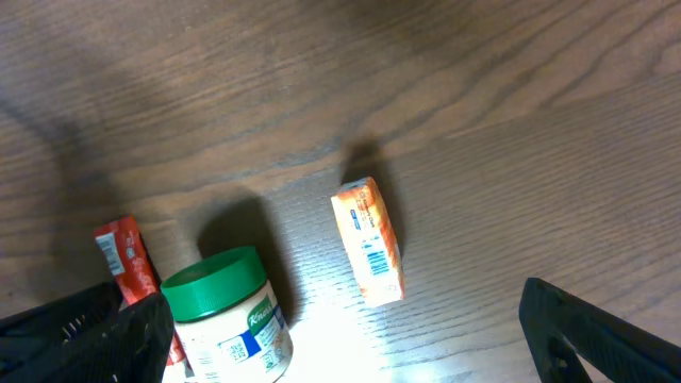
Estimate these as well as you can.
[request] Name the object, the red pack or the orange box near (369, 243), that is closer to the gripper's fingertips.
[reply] The orange box.
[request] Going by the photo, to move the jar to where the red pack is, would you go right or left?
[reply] Left.
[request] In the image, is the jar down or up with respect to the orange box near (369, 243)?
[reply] Down.
